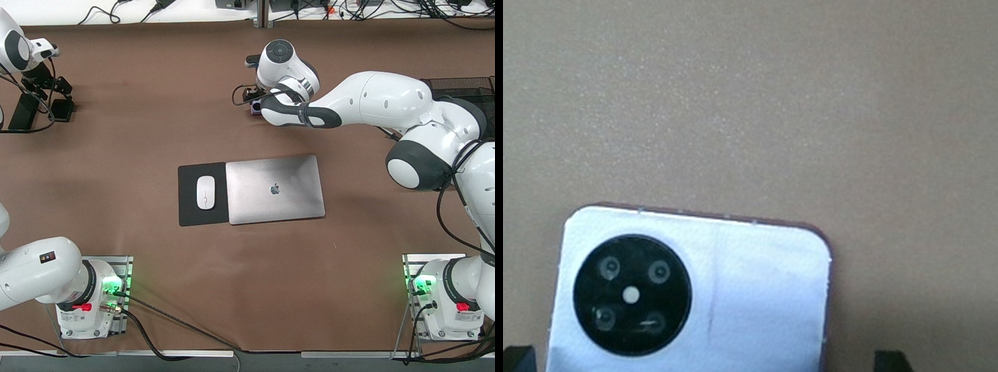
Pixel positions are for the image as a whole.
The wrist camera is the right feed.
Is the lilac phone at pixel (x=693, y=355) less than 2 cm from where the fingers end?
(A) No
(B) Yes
B

